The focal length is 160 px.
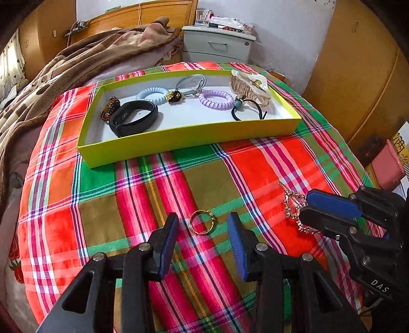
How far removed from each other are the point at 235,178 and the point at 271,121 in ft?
0.281

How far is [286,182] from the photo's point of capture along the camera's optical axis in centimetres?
15.7

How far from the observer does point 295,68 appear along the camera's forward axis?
0.918 m

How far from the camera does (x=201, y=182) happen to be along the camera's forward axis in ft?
0.475

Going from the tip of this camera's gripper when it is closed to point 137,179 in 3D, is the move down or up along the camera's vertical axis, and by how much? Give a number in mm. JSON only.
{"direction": "up", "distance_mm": 32}

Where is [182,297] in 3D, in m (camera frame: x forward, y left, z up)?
(0.092, 0.015, -0.091)

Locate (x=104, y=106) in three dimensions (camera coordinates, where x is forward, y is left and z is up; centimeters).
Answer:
(19.6, 15.5, 11.1)

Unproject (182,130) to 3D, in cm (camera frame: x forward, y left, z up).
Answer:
(14.0, 1.9, 4.2)

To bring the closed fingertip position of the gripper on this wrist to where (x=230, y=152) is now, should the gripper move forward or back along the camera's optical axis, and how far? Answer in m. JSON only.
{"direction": "forward", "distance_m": 0.038}

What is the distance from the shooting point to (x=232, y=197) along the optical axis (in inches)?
5.56

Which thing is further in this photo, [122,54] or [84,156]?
[122,54]

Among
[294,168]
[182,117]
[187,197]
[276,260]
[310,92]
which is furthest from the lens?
[310,92]

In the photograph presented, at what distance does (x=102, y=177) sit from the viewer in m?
0.136

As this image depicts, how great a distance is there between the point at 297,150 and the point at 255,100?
9.9 centimetres

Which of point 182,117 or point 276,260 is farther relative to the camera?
point 182,117

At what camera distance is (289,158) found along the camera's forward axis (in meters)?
0.177

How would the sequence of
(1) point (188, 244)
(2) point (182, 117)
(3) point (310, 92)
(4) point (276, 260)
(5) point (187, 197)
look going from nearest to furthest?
(4) point (276, 260) → (1) point (188, 244) → (5) point (187, 197) → (2) point (182, 117) → (3) point (310, 92)

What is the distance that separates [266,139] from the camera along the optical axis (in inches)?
7.51

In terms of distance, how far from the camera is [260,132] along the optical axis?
180 millimetres

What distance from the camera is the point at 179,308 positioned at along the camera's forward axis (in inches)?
3.39

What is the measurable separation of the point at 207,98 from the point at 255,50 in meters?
1.096

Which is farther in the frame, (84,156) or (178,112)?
(178,112)

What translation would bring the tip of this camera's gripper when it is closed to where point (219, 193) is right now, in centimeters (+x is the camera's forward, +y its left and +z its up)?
(1.1, -1.6, 1.9)

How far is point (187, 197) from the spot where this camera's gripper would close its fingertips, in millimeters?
21

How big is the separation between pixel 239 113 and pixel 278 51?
1222mm

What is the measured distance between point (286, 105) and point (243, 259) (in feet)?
0.740

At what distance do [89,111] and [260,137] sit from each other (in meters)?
0.227
